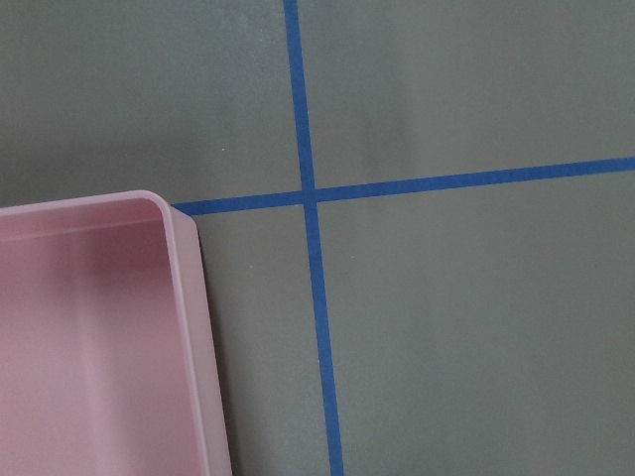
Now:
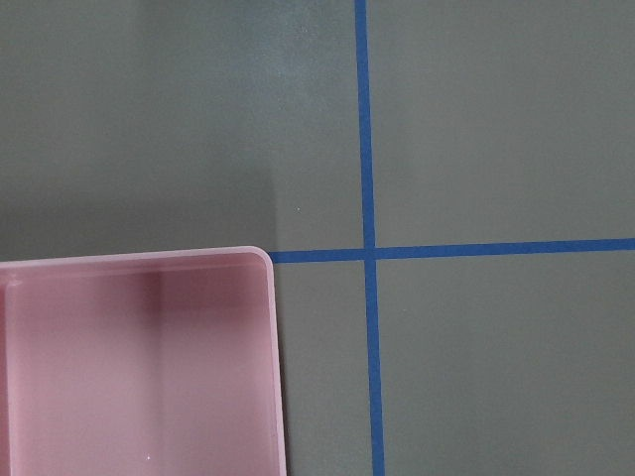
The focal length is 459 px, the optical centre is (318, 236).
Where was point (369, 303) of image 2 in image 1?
[312, 253]
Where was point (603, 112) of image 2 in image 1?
[572, 14]
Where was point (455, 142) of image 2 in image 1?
[402, 59]
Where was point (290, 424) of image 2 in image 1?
[232, 392]
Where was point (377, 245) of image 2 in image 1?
[317, 186]
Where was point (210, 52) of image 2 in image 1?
out of view
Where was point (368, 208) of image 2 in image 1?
[304, 144]
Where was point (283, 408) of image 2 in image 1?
[223, 375]
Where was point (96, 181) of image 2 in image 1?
out of view
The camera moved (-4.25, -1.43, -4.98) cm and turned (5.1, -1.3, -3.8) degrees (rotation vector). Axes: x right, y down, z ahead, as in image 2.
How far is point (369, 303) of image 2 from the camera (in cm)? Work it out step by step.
In image 1: (312, 253)
Lens distortion: small
Without the rotation = (312, 253) rotated by (-5.1, 1.3, 3.8) degrees = (320, 294)
Parallax in x = 320 - 369 = -49 px
Pixels from centre = 320 - 318 = 2 px
Depth = (focal length × move right - pixels from centre × move ahead) / parallax = (459 × (-4.25) - 2 × (-4.98)) / (-49) = (-1950.75 - (-9.96)) / (-49) = -1940.79 / (-49) = 39.6 cm
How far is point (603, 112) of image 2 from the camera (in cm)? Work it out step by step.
In image 1: (572, 14)
Lens distortion: small
Without the rotation = (572, 14) rotated by (-5.1, 1.3, 3.8) degrees = (589, 77)
Parallax in y = 77 - 112 = -35 px
Pixels from centre = 77 - 236 = -159 px
Depth = (focal length × move down - pixels from centre × move ahead) / parallax = (459 × (-1.43) - (-159) × (-4.98)) / (-35) = (-656.37 - 791.82) / (-35) = -1448.19 / (-35) = 41.4 cm
